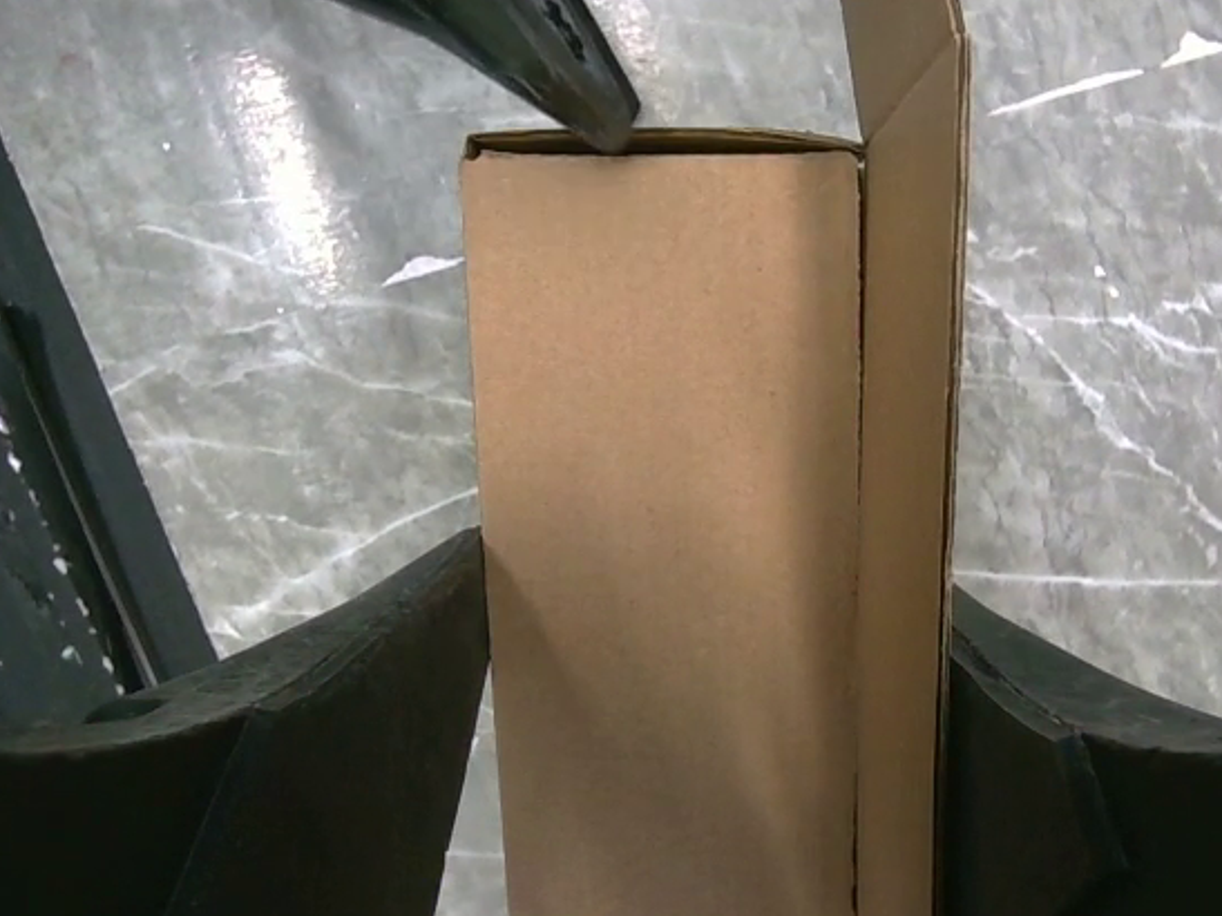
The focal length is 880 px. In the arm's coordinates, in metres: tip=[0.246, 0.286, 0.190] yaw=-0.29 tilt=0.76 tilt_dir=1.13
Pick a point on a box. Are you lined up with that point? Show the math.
Box: at (718, 313)
Going straight down, the gripper lands at: (675, 553)
Offset right in the image ≈ 0.005 m
Offset up in the image ≈ 0.040 m
Image right, in the arm's axes = (cos(yaw), sin(yaw)) = (cos(-0.29), sin(-0.29)) = (0.958, -0.286)
Image up, in the arm's axes = (-sin(yaw), cos(yaw)) = (0.286, 0.958)
Move = offset right * image right + offset up * image up = 0.005 * (0.958, -0.286) + 0.040 * (0.286, 0.958) = (0.016, 0.037) m
Target = tip + move = (0.246, 0.286) + (0.016, 0.037) = (0.262, 0.323) m
Distance to move = sqrt(0.016^2 + 0.037^2) = 0.040 m
Lined up (within 0.02 m)? 0.040 >= 0.02, so no
